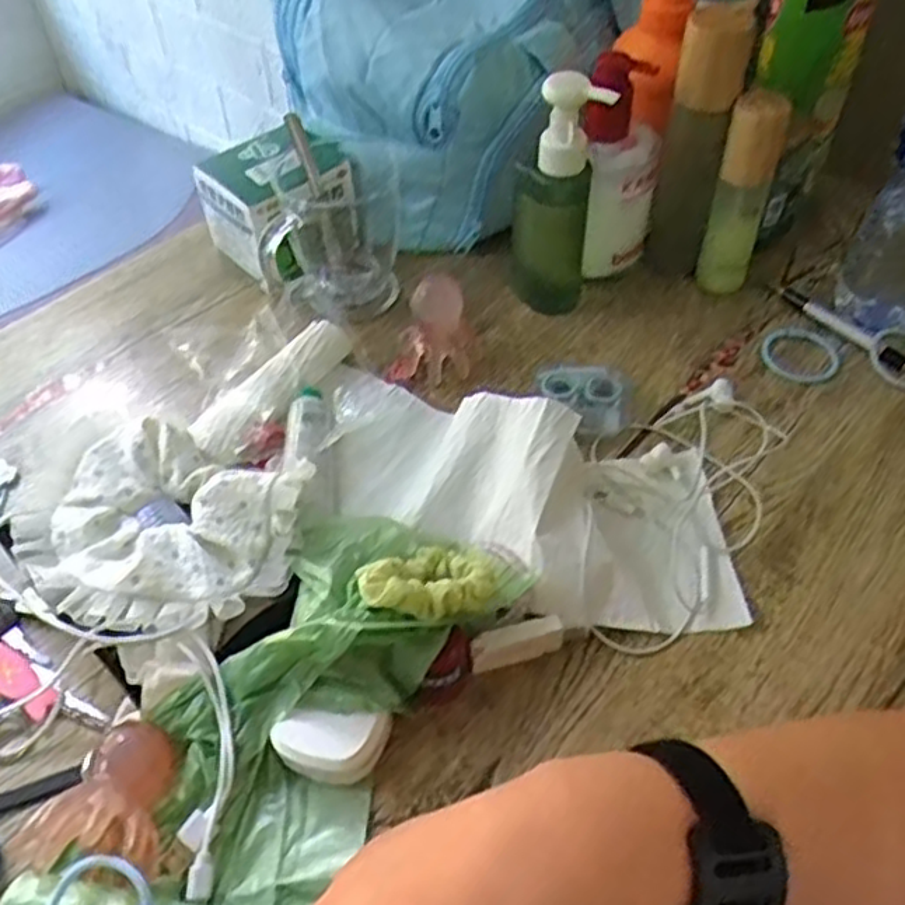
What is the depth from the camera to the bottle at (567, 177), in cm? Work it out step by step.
Edge pixels: (581, 73), (534, 309)
Physical size parallel to the image plane ~ 15.6 cm
Size in pixels = sqrt((581 - 534)**2 + (309 - 73)**2) = 241 px
Focal length ~ 850 px
Distance = focal length * physical size / size in pixels = 850 * 15.6 / 241 = 55.0 cm
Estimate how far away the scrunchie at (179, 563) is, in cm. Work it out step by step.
Edge pixels: (9, 523), (296, 523)
Physical size parallel to the image plane ~ 15.0 cm
Size in pixels = 296 - 9 = 287 px
Distance = focal length * physical size / size in pixels = 850 * 15.0 / 287 = 44.4 cm
